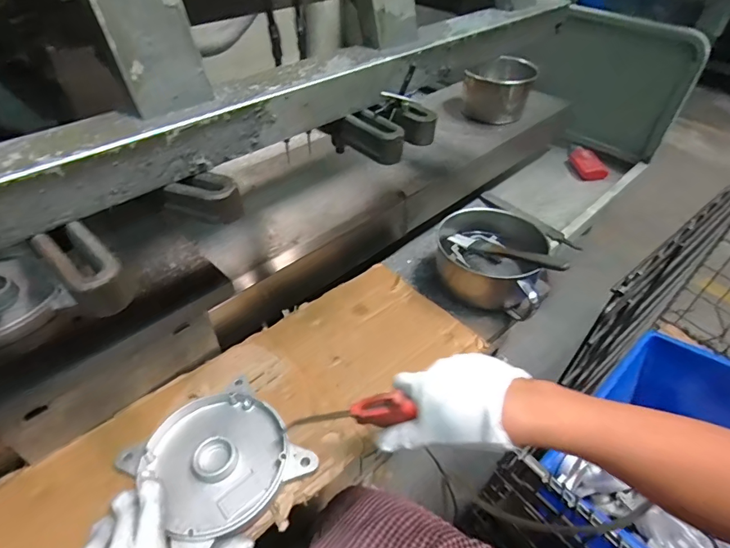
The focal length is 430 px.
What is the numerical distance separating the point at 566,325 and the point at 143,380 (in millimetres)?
1687

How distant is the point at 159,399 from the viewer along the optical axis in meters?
0.482

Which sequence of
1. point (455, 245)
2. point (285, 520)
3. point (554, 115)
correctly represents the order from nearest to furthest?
point (285, 520), point (455, 245), point (554, 115)

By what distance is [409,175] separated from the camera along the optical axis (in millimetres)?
735

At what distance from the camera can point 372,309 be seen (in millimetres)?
592

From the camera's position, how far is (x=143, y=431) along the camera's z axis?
1.495 feet

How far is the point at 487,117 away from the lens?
0.881m

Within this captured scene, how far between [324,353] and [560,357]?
1.127 meters

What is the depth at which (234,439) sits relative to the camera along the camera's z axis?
17.54 inches

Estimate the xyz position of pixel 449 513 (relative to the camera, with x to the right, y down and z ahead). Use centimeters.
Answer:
(19.9, 56.3, 101.9)

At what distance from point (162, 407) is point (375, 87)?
1.324ft

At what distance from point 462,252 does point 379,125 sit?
284mm

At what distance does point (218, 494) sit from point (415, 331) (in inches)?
11.54

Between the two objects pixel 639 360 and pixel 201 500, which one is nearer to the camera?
pixel 201 500

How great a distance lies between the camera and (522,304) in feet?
1.893

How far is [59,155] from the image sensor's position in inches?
10.47

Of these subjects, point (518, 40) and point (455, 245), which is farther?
point (518, 40)

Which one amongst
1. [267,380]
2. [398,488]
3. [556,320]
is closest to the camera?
[267,380]

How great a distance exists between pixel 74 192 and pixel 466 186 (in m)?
0.731

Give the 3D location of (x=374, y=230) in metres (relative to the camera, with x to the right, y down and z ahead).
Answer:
(0.016, -0.073, 0.738)

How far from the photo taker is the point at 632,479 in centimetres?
32.7

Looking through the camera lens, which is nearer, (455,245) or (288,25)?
(455,245)

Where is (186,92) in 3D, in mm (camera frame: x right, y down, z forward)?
(-129, -131, 314)
